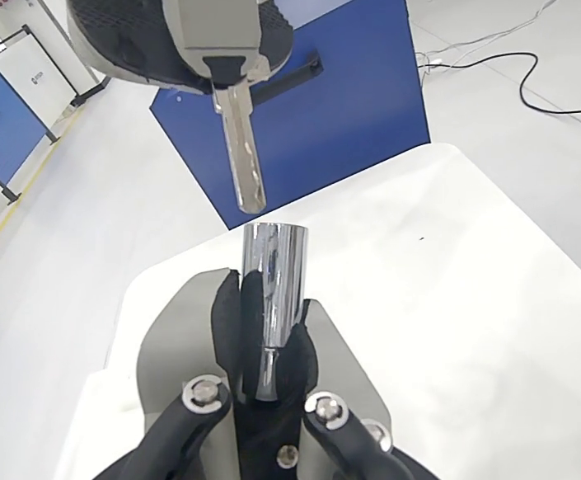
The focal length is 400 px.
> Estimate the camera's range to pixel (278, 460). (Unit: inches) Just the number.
3.8
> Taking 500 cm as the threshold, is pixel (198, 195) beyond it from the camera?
No.
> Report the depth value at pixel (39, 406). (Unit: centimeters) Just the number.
149.3
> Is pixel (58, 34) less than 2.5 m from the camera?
No.
